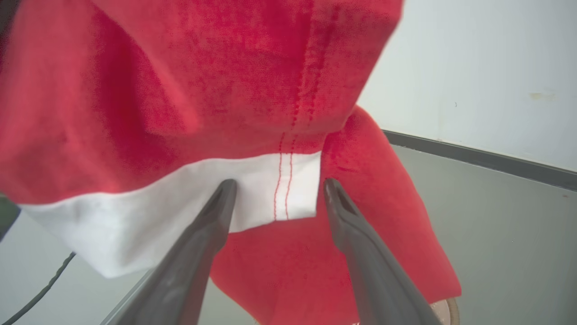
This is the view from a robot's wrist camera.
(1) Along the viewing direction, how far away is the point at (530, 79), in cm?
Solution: 35.2 cm
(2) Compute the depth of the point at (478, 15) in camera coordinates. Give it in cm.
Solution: 34.3 cm
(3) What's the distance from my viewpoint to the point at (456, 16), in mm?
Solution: 367 mm
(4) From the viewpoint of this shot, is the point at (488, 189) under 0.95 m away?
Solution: Yes
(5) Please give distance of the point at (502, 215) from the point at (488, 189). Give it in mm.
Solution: 68 mm
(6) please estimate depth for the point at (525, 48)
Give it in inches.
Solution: 12.8 in
